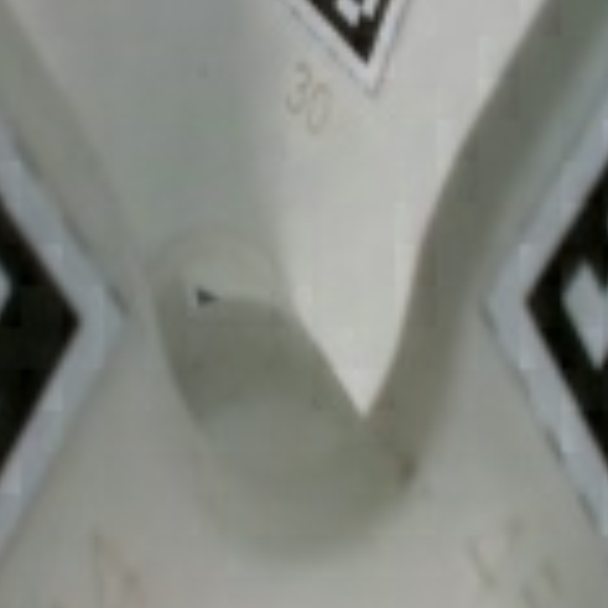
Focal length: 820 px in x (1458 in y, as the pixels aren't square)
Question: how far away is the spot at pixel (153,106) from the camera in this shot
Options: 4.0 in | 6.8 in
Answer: 6.8 in

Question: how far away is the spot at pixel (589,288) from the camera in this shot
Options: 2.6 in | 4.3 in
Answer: 2.6 in

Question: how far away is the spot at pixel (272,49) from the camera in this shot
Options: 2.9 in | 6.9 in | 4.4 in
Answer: 6.9 in

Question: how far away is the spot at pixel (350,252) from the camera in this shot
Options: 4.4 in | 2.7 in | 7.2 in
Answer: 7.2 in

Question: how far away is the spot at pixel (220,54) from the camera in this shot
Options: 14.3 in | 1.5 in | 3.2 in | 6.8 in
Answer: 6.8 in

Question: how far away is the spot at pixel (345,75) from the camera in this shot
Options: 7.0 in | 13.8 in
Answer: 7.0 in

